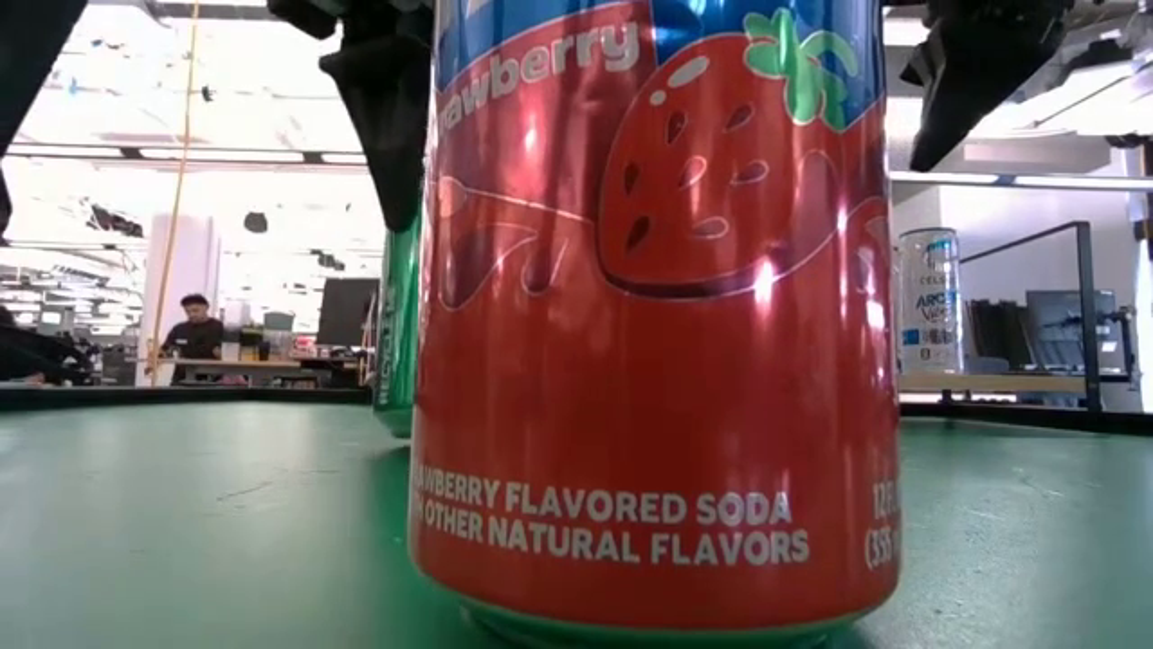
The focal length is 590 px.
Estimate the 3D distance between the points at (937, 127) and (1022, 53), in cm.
4.9
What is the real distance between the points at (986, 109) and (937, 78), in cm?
4.0
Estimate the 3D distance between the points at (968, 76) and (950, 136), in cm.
3.2
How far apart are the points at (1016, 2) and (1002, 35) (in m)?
0.01
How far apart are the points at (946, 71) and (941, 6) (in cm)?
6.6
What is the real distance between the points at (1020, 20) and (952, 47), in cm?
3.0
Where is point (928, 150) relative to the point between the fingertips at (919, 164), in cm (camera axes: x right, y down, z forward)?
0.0, -0.6, -0.9
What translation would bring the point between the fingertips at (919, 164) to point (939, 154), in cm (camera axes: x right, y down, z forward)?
0.5, -0.3, -1.0
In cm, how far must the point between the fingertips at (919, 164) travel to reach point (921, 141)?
1.5
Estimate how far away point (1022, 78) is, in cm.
31.0
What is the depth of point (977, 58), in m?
0.32
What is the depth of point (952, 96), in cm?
32.6
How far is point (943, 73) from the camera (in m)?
0.33
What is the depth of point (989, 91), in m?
0.32
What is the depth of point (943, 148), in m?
0.34
